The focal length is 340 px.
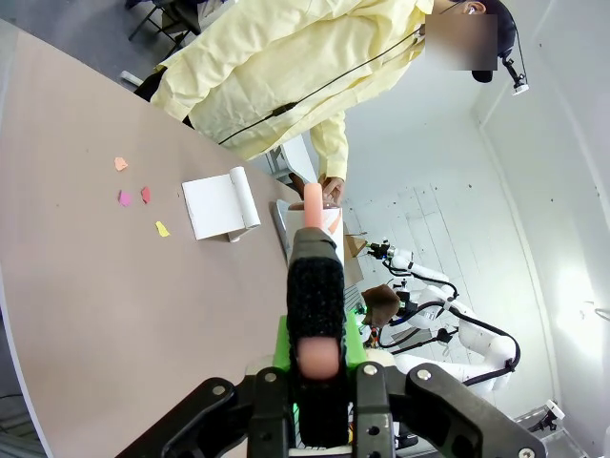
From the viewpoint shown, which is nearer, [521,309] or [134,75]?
[134,75]

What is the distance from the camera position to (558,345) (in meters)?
2.966

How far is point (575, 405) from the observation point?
2.588 metres

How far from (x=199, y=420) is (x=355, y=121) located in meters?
3.921

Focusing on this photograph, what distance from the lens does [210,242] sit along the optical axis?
1.917 ft

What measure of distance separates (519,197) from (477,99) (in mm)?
1228

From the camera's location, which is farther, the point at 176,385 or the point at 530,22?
the point at 530,22

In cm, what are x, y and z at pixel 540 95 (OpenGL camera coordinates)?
(179.5, 117.7, -209.3)

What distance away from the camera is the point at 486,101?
321.6 cm

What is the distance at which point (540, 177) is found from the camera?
2.608 metres

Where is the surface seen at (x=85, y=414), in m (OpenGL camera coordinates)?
(-0.205, -0.152, -0.240)

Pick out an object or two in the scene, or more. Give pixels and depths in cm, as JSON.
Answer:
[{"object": "table", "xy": [87, 287], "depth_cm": 30.2}]

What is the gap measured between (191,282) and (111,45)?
2.238m

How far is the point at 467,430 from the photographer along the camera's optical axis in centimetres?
7.9

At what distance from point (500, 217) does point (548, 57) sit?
215.4 cm

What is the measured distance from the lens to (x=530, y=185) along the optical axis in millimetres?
2883

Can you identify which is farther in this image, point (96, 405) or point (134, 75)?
point (134, 75)

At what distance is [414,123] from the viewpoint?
3.851 meters
